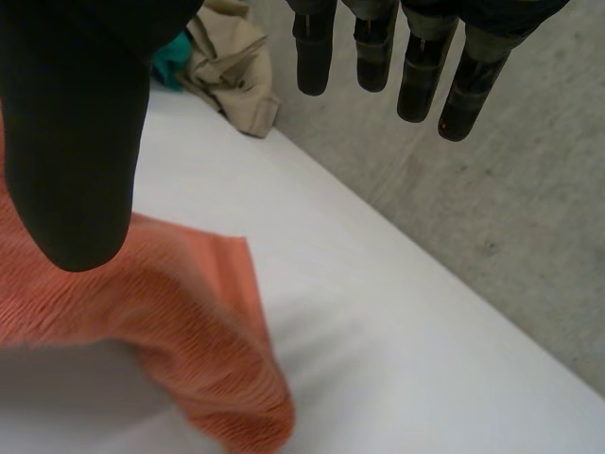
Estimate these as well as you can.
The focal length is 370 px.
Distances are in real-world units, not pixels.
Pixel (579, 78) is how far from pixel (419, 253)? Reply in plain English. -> Best guess: 13.3 inches.
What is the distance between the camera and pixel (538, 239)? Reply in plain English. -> Its depth is about 22.0 inches.
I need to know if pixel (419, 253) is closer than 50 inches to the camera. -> Yes.
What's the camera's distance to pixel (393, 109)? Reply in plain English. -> About 26.9 inches from the camera.
